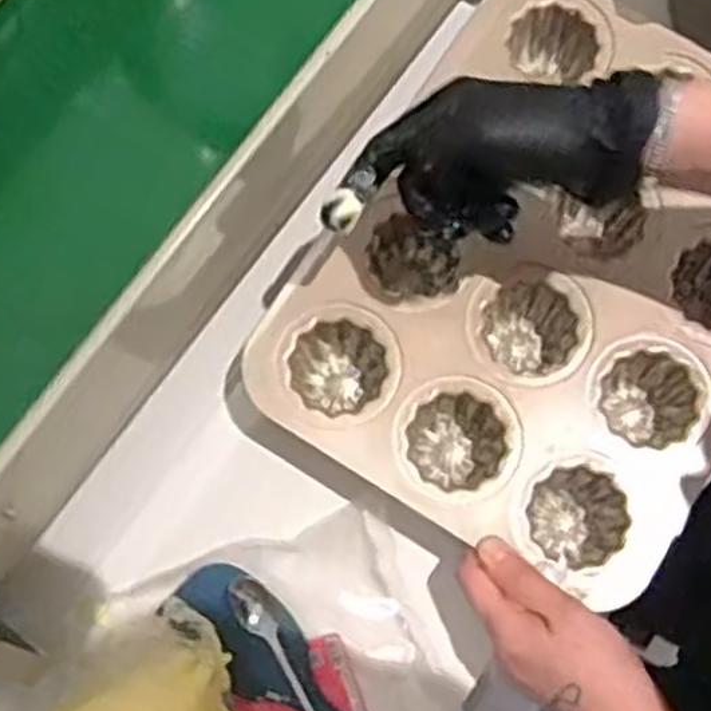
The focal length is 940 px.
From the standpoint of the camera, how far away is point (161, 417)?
0.639 meters

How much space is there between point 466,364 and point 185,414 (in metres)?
0.213

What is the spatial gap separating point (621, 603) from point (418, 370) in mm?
168

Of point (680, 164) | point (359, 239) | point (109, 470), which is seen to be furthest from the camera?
point (109, 470)

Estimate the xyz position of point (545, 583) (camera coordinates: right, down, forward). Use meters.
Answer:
(0.098, 0.117, 0.470)

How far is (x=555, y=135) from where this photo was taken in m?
0.405

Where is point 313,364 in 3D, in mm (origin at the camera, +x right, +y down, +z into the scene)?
(-25, 6, 574)

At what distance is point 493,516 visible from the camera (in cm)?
50.0

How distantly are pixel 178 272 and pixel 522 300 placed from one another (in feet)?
0.671

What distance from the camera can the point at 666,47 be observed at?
0.568 m

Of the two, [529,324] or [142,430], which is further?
[142,430]

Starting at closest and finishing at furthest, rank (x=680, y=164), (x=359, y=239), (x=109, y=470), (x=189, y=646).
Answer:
(x=680, y=164), (x=189, y=646), (x=359, y=239), (x=109, y=470)

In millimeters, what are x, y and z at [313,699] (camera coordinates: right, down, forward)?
(-24, 194, 518)

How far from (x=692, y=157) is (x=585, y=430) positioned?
0.164m

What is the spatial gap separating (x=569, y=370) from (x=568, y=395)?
0.047ft

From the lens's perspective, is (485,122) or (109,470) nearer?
(485,122)

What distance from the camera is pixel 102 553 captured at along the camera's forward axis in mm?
611

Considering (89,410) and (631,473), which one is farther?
(89,410)

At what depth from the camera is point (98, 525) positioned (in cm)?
61.7

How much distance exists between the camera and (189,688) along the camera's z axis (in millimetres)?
485

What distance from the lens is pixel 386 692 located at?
0.526m

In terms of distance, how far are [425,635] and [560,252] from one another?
9.27 inches

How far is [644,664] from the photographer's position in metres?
0.448
